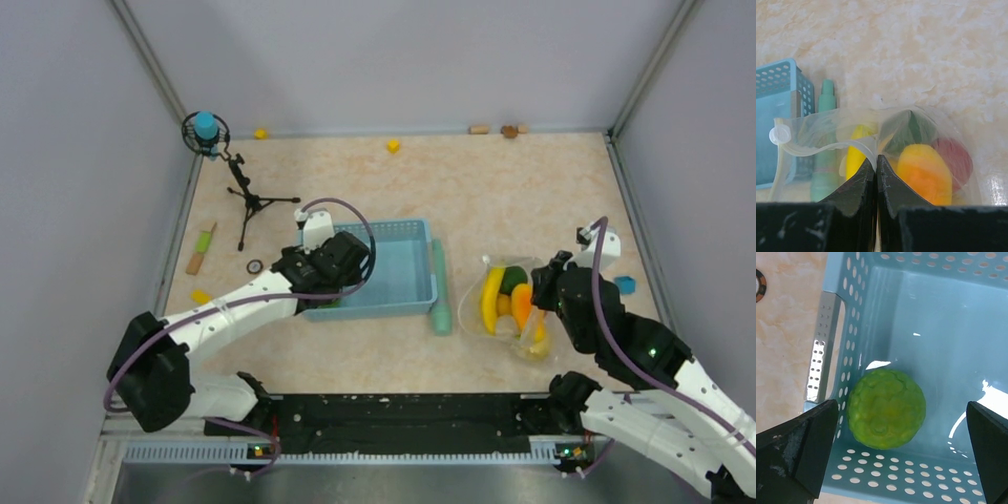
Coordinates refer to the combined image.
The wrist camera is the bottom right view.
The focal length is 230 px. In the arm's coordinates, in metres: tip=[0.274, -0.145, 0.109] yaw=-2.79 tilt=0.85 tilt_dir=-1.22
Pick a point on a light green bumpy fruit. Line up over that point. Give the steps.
Light green bumpy fruit: at (886, 408)
Spot straight below the gripper: (900, 400)
Offset right in the picture ~ -0.011 m
Offset up in the picture ~ -0.007 m
Picture right, in the arm's axes = (cos(yaw), sin(yaw)) = (cos(-2.79), sin(-2.79)) = (-0.939, -0.344)
Picture up, in the arm's axes = (-sin(yaw), cos(yaw)) = (0.344, -0.939)
Move = offset right * picture right + offset up * picture up = -0.011 * (-0.939, -0.344) + (-0.007) * (0.344, -0.939) = (0.008, 0.010) m
Goal = tip + move = (0.274, -0.145) + (0.008, 0.010) = (0.282, -0.135) m
Distance to move = sqrt(0.008**2 + 0.010**2) = 0.013 m
Lined up already (within 0.02 m)? 0.013 < 0.02, so yes
